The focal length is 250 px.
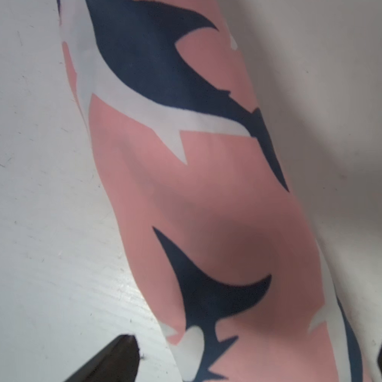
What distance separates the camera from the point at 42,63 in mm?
192

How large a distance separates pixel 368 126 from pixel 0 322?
27.4cm

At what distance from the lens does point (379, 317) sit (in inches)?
5.78

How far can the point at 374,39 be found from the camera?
0.147 metres

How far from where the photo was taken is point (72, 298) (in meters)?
0.193

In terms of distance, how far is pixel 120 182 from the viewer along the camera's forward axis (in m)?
0.127

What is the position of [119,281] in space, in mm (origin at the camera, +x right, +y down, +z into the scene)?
(-45, 57, 185)

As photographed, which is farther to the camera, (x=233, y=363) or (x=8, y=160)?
(x=8, y=160)

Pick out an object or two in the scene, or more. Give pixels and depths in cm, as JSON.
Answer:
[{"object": "pink shorts", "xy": [227, 213], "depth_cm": 11.1}]

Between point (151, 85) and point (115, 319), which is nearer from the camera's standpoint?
point (151, 85)

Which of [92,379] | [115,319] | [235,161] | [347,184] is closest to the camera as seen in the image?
[92,379]

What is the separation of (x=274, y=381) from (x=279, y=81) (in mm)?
159

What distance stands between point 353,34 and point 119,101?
0.150 metres

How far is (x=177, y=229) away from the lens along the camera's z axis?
0.116 metres

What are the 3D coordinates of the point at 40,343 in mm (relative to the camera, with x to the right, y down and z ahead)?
(-97, 96, 198)

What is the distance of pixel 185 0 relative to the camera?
11.6 cm

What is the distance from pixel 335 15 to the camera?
152 millimetres

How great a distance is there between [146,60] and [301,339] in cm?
13.3
